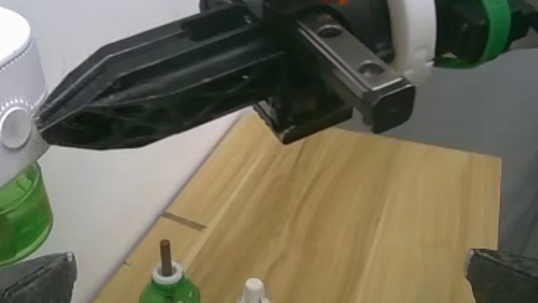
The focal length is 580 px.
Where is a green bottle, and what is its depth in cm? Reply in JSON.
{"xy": [171, 302], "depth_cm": 40.3}
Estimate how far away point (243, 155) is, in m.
0.613
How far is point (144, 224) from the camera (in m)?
0.552
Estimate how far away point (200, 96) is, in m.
0.172
